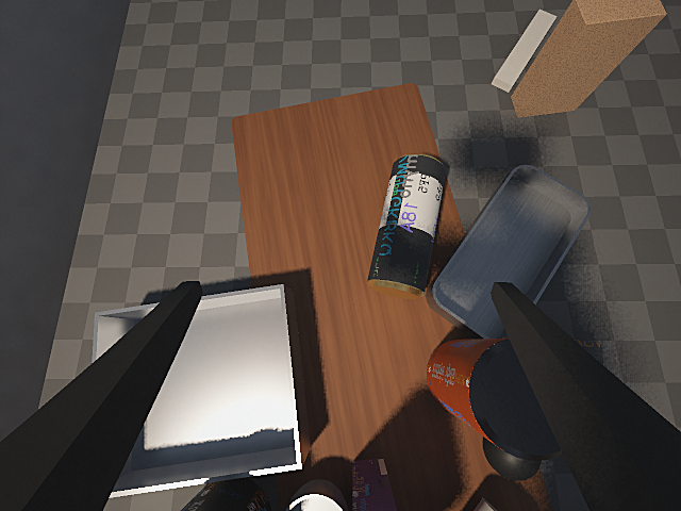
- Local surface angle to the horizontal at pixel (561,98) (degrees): 90
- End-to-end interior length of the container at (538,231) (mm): 169
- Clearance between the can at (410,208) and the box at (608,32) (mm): 128
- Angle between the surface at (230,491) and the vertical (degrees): 0
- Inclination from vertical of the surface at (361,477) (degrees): 0
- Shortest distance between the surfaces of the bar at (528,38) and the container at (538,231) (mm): 113
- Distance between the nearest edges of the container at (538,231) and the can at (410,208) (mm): 7
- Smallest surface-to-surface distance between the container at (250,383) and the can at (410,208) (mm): 73
